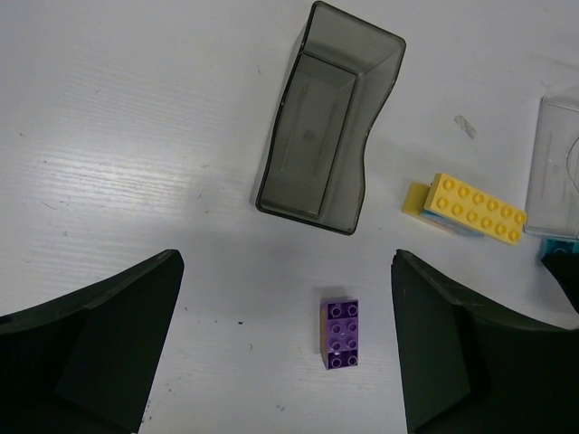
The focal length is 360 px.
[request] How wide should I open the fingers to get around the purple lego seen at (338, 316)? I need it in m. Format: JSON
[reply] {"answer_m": 0.034}
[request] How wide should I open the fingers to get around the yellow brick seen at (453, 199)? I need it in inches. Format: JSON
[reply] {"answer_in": 1.3}
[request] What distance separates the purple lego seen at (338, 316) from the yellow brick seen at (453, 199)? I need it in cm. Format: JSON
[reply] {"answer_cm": 14.2}
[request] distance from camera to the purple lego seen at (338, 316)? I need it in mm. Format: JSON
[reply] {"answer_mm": 324}
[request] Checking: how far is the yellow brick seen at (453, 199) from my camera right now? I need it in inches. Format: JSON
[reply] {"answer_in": 11.5}
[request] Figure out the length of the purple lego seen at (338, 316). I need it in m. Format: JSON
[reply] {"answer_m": 0.060}
